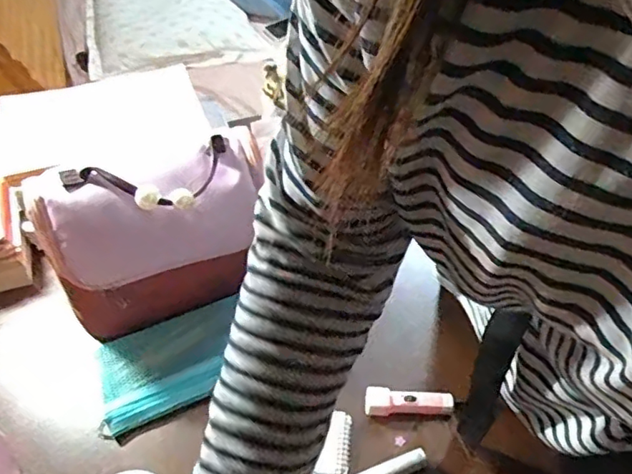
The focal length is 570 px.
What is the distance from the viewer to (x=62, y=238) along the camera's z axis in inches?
21.85

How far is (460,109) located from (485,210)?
48 millimetres

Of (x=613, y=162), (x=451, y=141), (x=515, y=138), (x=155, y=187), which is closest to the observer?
(x=613, y=162)

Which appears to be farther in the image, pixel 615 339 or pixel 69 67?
pixel 69 67

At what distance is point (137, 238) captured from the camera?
0.576 metres

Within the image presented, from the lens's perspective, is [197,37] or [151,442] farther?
[197,37]

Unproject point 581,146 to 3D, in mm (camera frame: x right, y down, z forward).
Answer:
(97, -33, 206)

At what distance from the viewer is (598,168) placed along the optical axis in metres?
0.205

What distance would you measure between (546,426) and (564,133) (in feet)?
1.119

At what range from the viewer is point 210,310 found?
669 mm

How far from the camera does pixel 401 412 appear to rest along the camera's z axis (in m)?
0.597

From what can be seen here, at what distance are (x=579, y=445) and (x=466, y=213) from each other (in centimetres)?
26.4

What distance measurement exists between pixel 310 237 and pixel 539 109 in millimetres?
165

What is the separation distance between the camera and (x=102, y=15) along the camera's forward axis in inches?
65.35

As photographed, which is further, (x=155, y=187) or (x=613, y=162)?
(x=155, y=187)

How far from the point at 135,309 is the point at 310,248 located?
0.357 m

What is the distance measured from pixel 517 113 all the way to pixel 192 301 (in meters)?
0.506

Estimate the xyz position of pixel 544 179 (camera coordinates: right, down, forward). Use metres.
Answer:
(0.091, -0.023, 0.224)

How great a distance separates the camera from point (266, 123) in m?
0.761

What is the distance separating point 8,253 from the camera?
0.681 metres

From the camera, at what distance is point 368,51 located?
0.804ft

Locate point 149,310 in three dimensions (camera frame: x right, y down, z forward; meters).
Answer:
(-0.186, 0.082, 0.641)

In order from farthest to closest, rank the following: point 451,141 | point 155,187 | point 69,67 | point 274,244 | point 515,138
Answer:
1. point 69,67
2. point 155,187
3. point 274,244
4. point 451,141
5. point 515,138
